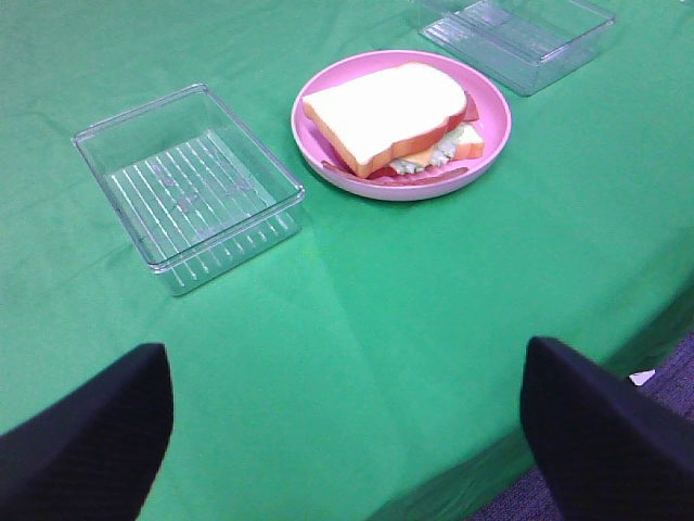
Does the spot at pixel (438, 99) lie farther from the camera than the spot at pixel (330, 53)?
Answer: no
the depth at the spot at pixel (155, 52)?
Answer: 65.5 centimeters
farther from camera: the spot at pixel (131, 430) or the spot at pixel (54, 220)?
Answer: the spot at pixel (54, 220)
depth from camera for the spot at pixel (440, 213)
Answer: 47.4 centimeters
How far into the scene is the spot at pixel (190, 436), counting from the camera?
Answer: 35.6 centimeters
